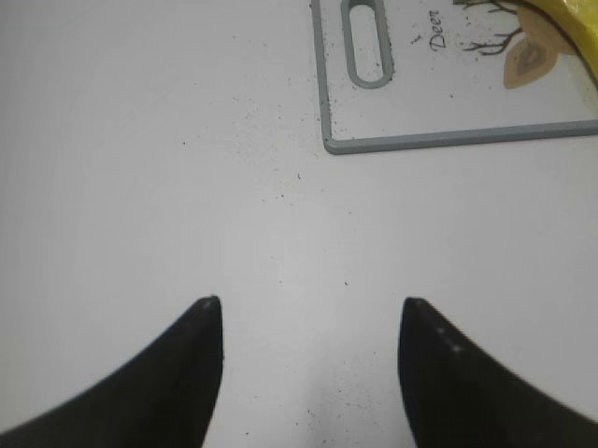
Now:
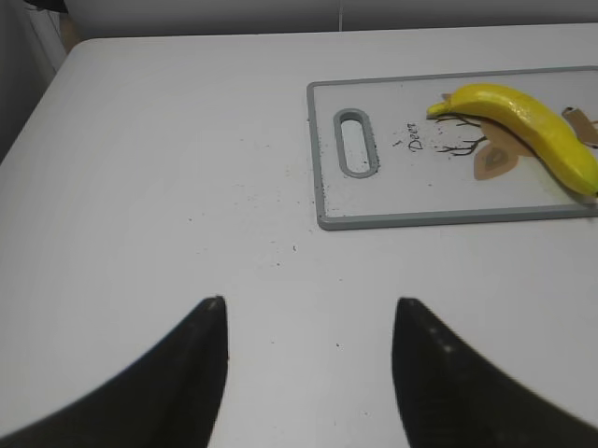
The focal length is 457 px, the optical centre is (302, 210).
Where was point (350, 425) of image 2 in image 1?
[358, 365]
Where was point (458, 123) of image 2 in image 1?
[490, 9]
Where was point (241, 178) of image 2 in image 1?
[236, 91]
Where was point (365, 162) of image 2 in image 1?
[378, 65]
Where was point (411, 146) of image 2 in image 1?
[433, 42]
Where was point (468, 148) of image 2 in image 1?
[500, 45]
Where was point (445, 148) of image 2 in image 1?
[472, 45]
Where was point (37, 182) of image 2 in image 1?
[9, 100]
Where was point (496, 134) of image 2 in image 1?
[535, 24]
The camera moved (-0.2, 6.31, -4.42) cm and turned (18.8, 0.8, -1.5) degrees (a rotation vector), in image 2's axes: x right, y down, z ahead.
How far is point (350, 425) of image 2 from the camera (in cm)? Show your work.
In image 1: (358, 365)
Lens distortion: small
With the camera's turn undone = (358, 365) rotated by (-18.8, -0.8, 1.5) degrees = (355, 562)
Shift in y = 562 − 425 = 137 px
Pixels from centre = 562 − 210 = 352 px
Depth = (focal length × move down − pixels from centre × move ahead) / shift = (457 × 6.31 − 352 × (-4.42)) / 137 = (2883.67 − (-1555.84)) / 137 = 4439.51 / 137 = 32.4 cm
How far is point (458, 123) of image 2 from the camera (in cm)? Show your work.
In image 1: (490, 9)
Lens distortion: small
With the camera's turn undone = (490, 9) rotated by (-18.8, -0.8, 1.5) degrees = (471, 175)
Shift in y = 175 − 123 = 52 px
Pixels from centre = 175 − 210 = -35 px
Depth = (focal length × move down − pixels from centre × move ahead) / shift = (457 × 6.31 − (-35) × (-4.42)) / 52 = (2883.67 − 154.7) / 52 = 2728.97 / 52 = 52.5 cm
